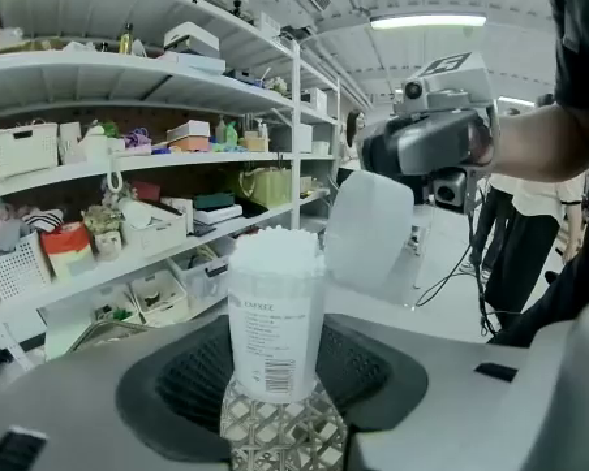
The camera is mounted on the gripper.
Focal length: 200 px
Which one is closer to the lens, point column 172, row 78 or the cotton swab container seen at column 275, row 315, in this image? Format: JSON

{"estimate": "cotton swab container seen at column 275, row 315"}

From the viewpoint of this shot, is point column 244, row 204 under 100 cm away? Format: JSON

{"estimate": false}

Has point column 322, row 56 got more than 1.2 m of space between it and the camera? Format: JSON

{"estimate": true}

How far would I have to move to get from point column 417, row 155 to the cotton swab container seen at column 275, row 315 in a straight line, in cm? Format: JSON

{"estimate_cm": 11.3}

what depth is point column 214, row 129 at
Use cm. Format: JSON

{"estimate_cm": 149.0}

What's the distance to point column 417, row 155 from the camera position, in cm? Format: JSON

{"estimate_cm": 9.8}

